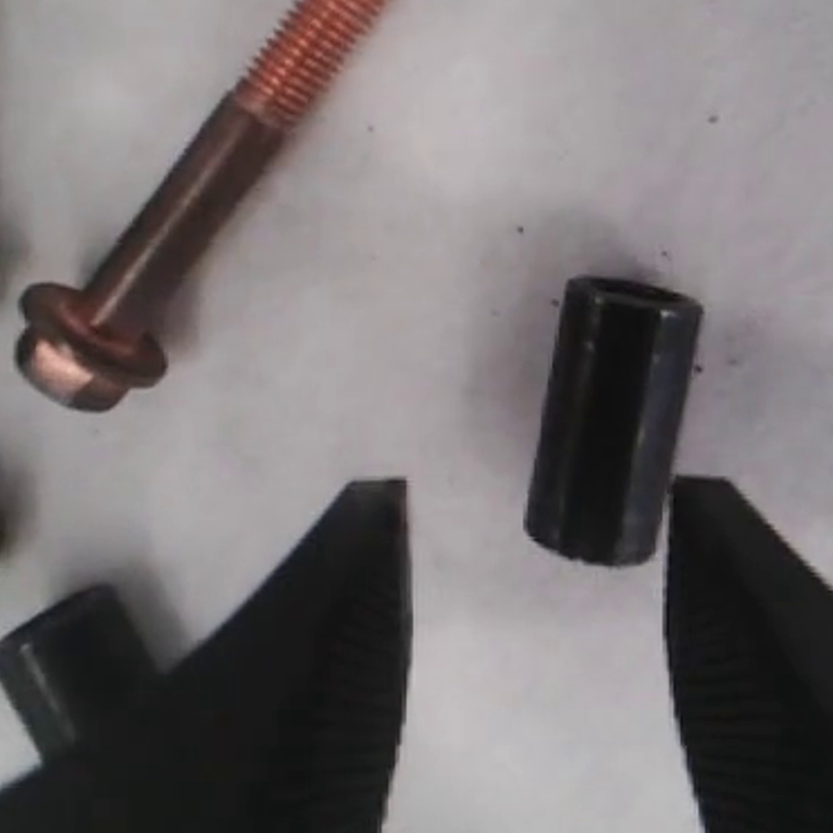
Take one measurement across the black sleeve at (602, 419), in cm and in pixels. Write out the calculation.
True size ≈ 1.6 cm
Endpoints: (544, 409), (679, 434)
Size in pixels = √((679 - 544)² + (434 - 409)²) = 137 px
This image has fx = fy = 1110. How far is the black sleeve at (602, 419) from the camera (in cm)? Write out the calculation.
Distance from the camera = focal length · true size / size in pixels = 1110 · 1.6 / 137 = 13.0 cm
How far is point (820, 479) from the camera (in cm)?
14.6
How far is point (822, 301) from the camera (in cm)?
14.3
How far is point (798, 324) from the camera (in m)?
0.143
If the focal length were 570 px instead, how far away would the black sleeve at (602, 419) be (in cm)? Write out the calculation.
Distance from the camera = focal length · true size / size in pixels = 570 · 1.6 / 137 = 6.7 cm
